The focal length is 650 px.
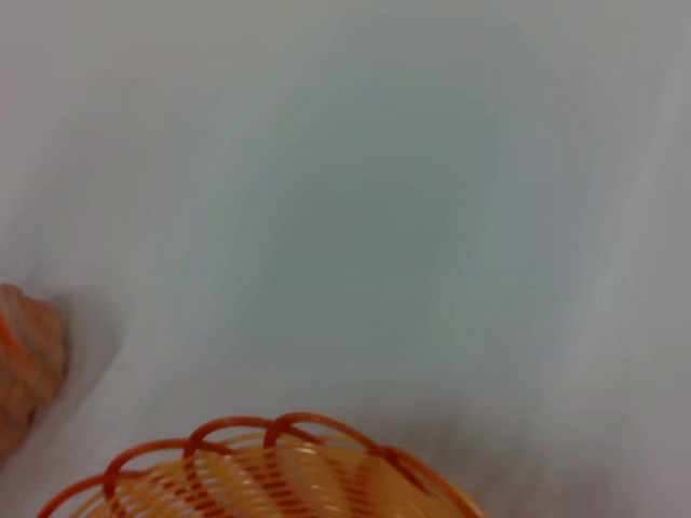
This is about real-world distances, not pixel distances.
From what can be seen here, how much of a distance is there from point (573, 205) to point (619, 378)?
0.070 metres

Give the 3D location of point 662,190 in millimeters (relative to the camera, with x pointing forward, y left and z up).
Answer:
(247, -116, 26)

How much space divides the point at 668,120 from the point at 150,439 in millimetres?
248

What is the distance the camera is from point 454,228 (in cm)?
27.2

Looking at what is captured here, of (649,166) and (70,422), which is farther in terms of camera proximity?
(70,422)

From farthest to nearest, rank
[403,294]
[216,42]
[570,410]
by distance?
[216,42]
[403,294]
[570,410]

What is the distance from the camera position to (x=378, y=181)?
0.296 meters

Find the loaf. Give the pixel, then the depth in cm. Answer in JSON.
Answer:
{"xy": [27, 362], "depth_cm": 28.3}

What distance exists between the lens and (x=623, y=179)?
0.254 m

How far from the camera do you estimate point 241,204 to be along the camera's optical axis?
32.1cm

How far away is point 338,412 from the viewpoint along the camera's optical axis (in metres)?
0.254

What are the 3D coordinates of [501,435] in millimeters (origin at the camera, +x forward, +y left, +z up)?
(229, -52, -61)

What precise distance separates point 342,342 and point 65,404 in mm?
138

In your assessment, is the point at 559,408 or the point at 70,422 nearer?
the point at 559,408

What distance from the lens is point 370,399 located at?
9.92 inches

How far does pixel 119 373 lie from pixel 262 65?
17.9cm

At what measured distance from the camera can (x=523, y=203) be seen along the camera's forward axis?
10.44 inches

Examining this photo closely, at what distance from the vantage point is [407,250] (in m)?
0.275
